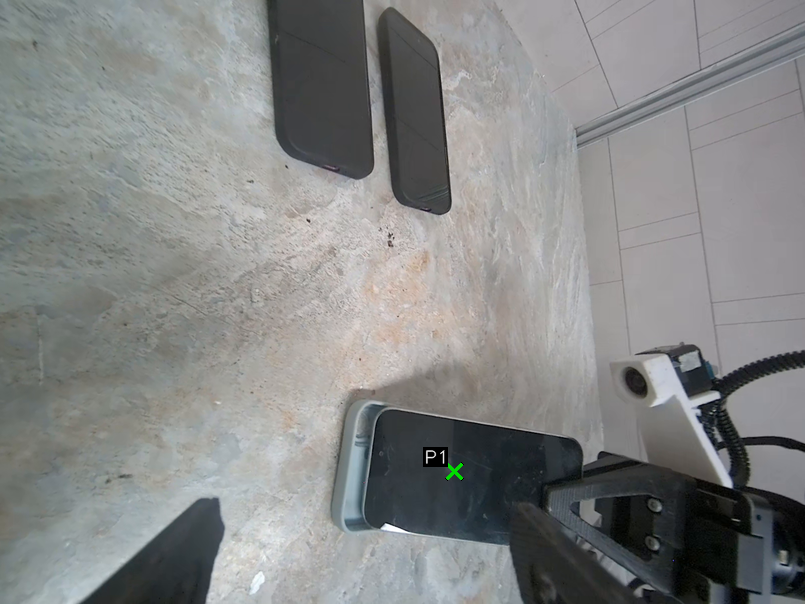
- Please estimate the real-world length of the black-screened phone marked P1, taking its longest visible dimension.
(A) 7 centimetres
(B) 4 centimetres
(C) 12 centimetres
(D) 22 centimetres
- C
